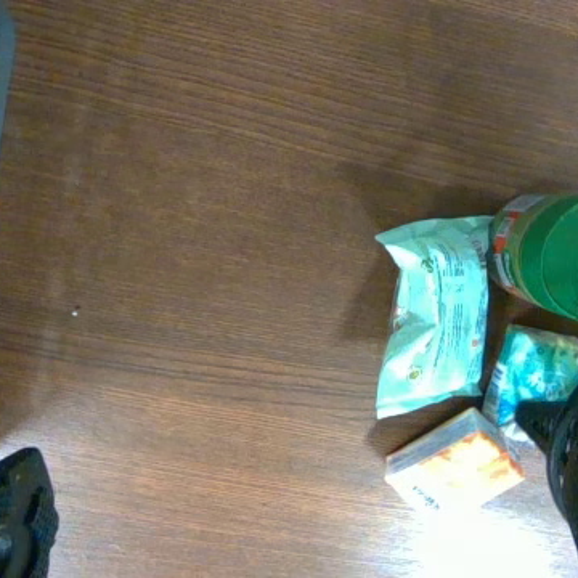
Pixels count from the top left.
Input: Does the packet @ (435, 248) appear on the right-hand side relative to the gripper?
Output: yes
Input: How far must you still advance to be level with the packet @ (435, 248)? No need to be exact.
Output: roughly 21 centimeters
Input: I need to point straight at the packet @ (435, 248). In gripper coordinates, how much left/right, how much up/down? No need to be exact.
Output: 7 centimeters to the right; 4 centimeters down
